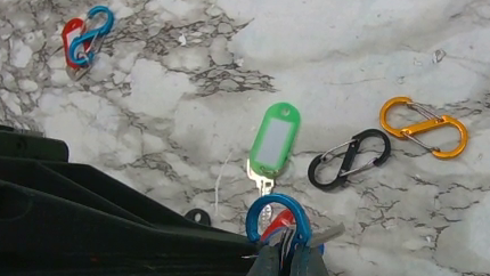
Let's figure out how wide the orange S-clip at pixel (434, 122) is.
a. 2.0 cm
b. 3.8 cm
a. 2.0 cm
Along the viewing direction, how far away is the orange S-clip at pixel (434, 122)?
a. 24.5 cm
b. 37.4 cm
a. 24.5 cm
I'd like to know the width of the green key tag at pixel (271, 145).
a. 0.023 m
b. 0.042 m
a. 0.023 m
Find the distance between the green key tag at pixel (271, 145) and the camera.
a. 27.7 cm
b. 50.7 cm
a. 27.7 cm
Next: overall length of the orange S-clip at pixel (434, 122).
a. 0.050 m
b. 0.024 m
a. 0.050 m
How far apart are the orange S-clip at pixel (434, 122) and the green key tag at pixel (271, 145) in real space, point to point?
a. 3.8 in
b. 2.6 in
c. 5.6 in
a. 3.8 in
